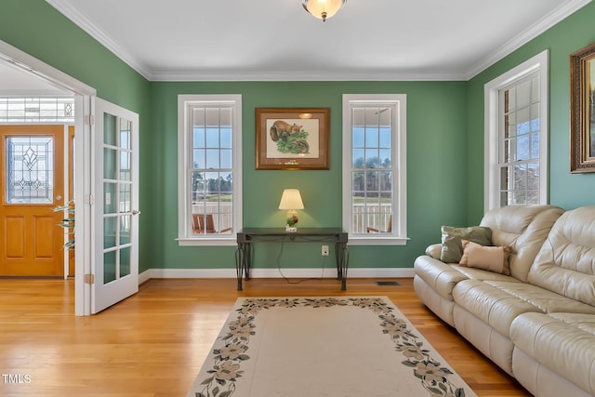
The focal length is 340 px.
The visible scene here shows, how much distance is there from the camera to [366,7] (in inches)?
115

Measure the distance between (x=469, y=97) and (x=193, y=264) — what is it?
438 centimetres

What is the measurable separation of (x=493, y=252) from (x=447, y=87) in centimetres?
258

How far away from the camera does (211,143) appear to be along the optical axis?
15.3ft

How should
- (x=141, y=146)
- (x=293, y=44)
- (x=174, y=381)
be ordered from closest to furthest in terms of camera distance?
(x=174, y=381)
(x=293, y=44)
(x=141, y=146)

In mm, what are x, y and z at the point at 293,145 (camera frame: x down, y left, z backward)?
(-717, 57, -4539)

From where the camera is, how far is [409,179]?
4.57m

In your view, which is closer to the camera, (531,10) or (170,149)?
(531,10)

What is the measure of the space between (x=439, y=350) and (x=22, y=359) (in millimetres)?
3005

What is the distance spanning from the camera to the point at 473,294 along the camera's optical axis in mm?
2453

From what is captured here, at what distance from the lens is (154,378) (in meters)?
2.13

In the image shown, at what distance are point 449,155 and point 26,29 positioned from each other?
183 inches

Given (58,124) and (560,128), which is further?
(58,124)

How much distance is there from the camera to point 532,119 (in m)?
3.54

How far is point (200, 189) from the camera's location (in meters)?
4.67

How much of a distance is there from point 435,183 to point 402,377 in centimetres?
307

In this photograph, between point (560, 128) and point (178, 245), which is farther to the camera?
point (178, 245)

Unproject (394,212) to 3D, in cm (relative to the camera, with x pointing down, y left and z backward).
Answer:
(19, -134, -464)

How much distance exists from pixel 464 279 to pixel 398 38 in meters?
2.49

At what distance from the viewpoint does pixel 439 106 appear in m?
4.58

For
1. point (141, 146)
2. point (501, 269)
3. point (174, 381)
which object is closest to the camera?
point (174, 381)

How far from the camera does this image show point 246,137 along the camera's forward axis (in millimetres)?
4555

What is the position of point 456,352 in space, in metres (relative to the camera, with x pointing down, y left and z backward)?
(1.14, -1.17, -2.47)
